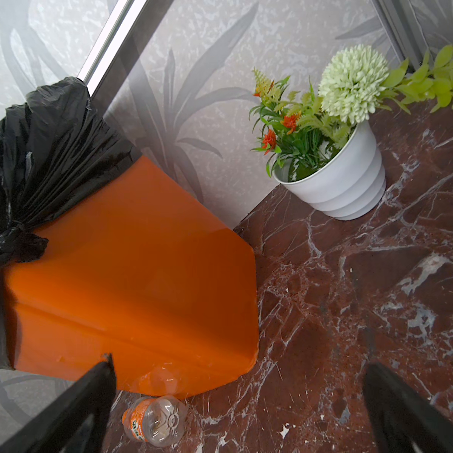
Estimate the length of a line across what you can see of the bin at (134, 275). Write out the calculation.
Real span ≈ 33.3 cm
Opposite edges: (3, 281), (255, 276)
Span in pixels = √((255 − 3)² + (281 − 276)²) = 252 px
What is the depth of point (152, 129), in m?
0.500
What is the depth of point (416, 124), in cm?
36.6
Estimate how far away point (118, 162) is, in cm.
32.6
